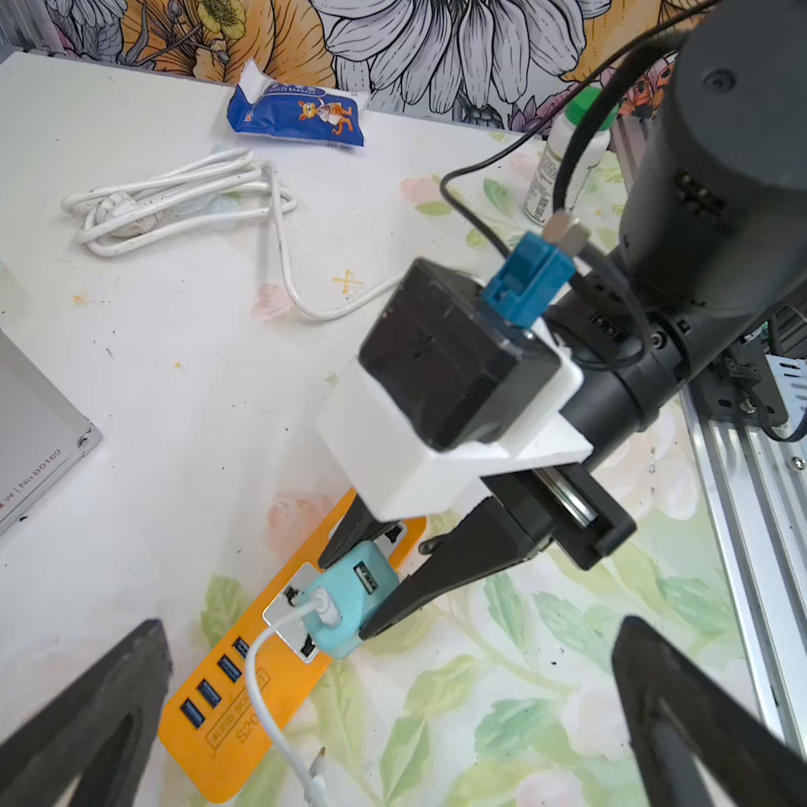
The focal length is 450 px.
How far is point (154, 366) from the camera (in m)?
0.337
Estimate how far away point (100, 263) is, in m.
0.379
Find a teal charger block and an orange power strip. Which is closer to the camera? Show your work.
Teal charger block: pixel (358, 581), depth ≈ 18.1 cm
Orange power strip: pixel (215, 741), depth ≈ 20.7 cm
Compare the depths: 18.1 < 20.7
Closer to the camera: teal charger block
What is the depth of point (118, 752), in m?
0.082
